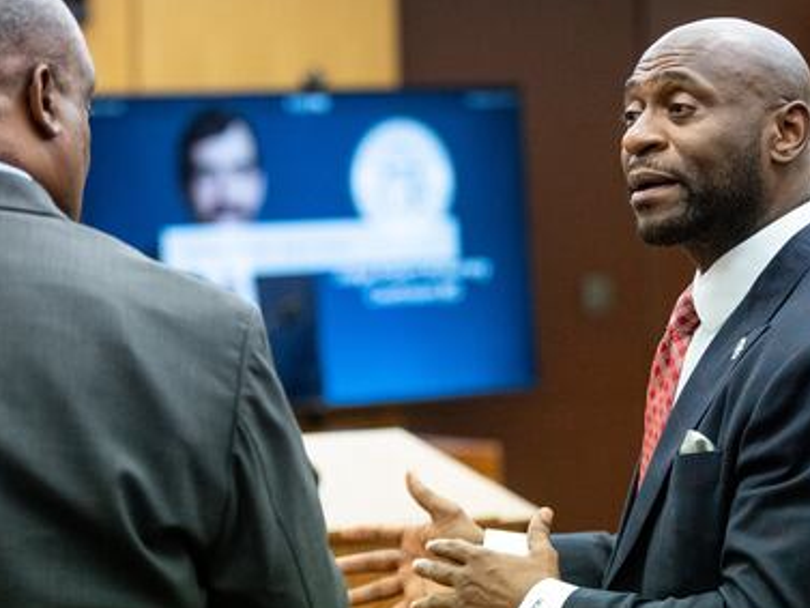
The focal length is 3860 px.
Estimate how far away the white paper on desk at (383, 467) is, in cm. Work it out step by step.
Edges: (322, 514), (533, 505)
Actual size ~ 29.6 cm
Size in pixels = sqrt((533 - 322)**2 + (514 - 505)**2) = 211 px
Distance = focal length * actual size / size in pixels = 3860 * 29.6 / 211 = 541.5 cm
